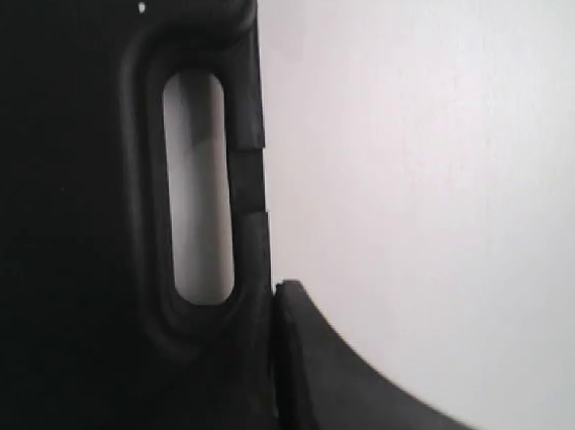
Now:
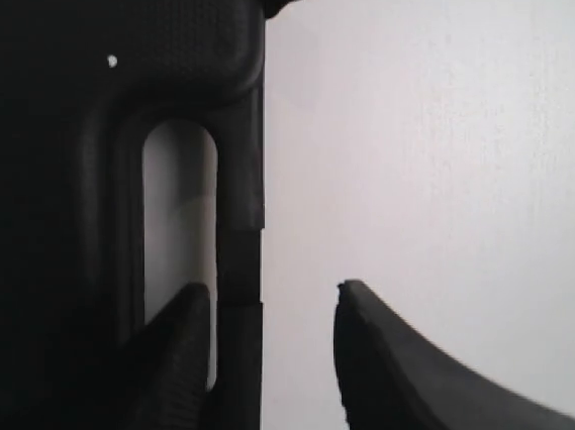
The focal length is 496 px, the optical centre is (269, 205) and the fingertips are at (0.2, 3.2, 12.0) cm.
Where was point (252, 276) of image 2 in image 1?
[258, 190]
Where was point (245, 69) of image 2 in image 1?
[243, 9]
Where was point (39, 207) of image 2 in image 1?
[90, 123]
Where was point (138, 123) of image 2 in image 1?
[160, 69]
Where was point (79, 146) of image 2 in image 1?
[118, 72]
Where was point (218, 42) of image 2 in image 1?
out of view
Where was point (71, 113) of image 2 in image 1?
[112, 49]
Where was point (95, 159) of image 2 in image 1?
[132, 84]
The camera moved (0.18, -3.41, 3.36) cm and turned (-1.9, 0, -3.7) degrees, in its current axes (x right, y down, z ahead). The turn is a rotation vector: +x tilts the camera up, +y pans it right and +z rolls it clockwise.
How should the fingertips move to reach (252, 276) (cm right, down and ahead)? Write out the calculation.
Match in image 1: (258, 190)
Lens distortion: small
Without the rotation = (258, 190) rotated by (1.9, 0, 3.7) degrees = (260, 173)
Disparity in y = 173 - 276 = -103 px
Pixels from centre = 173 - 205 = -32 px
Depth = (focal length * move down - pixels from centre * move ahead) / disparity = (496 * (-3.41) - (-32) * 3.36) / (-103) = (-1691.36 - (-107.52)) / (-103) = -1583.84 / (-103) = 15.4 cm
Right of the camera = (x - centre x) * depth / focal length = (252 - 269) * 15.4 / 496 = -0.5 cm
Down from the camera = (y - centre y) * depth / focal length = (276 - 205) * 15.4 / 496 = 2.2 cm
Offset = (right, down, depth) - fingertips = (-0.5, 2.2, 15.4) - (0.2, 3.2, 12.0) = (-0.7, -1.0, 3.4) cm
Between the fingers? no
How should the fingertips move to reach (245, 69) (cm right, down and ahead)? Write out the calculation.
Match in image 1: (243, 9)
Lens distortion: small
Without the rotation = (243, 9) rotated by (1.9, 0, 3.7) degrees = (256, -12)
Disparity in y = -12 - 69 = -81 px
Pixels from centre = -12 - 205 = -217 px
Depth = (focal length * move down - pixels from centre * move ahead) / disparity = (496 * (-3.41) - (-217) * 3.36) / (-81) = (-1691.36 - (-729.12)) / (-81) = -962.24 / (-81) = 11.9 cm
Right of the camera = (x - centre x) * depth / focal length = (245 - 269) * 11.9 / 496 = -0.6 cm
Down from the camera = (y - centre y) * depth / focal length = (69 - 205) * 11.9 / 496 = -3.3 cm
Offset = (right, down, depth) - fingertips = (-0.6, -3.3, 11.9) - (0.2, 3.2, 12.0) = (-0.8, -6.5, -0.1) cm
Between the fingers? no
